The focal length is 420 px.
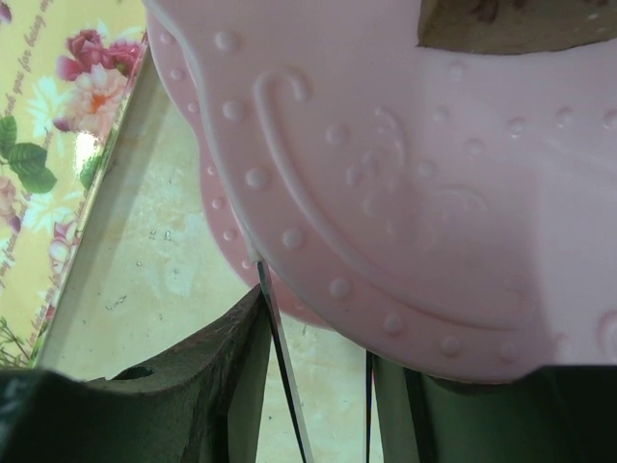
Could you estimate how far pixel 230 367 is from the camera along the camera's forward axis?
0.08m

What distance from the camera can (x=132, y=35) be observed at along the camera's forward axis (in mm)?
172

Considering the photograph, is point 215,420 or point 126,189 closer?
point 215,420

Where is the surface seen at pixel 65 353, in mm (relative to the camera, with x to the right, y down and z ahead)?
(-115, 58, 202)

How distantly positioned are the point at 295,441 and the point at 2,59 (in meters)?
0.21

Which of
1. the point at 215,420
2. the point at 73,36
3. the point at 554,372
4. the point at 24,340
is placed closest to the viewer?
the point at 554,372

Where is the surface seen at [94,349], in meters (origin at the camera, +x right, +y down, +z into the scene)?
(-0.100, 0.055, 0.200)

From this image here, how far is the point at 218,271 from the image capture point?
7.33 inches

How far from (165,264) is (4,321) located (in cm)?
8.3

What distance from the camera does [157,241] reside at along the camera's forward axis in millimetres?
188

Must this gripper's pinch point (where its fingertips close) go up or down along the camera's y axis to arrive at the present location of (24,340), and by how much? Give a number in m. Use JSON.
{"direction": "down", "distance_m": 0.030}

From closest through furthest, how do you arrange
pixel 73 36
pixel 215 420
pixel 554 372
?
pixel 554 372, pixel 215 420, pixel 73 36

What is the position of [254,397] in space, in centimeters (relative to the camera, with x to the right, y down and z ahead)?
(-1.3, 4.2, 10.6)

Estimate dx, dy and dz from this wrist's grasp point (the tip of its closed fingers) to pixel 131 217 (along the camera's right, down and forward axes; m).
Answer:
(-0.083, -0.028, 0.039)

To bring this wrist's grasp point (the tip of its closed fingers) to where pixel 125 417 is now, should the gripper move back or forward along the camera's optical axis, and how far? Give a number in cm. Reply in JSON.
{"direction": "back", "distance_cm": 10.4}

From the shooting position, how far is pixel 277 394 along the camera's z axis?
7.52 inches

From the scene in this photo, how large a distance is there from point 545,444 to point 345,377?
15.8cm

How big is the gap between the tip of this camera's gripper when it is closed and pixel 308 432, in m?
0.08

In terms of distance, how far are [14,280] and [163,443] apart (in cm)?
18.3

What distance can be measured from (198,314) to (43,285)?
7.2 cm

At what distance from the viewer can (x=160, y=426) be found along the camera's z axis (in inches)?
1.97

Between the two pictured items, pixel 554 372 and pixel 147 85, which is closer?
pixel 554 372

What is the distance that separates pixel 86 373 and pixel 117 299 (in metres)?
0.04

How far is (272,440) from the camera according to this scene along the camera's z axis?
19.5 centimetres

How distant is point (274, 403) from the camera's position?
19.2 centimetres

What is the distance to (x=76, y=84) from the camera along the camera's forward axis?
0.585 feet
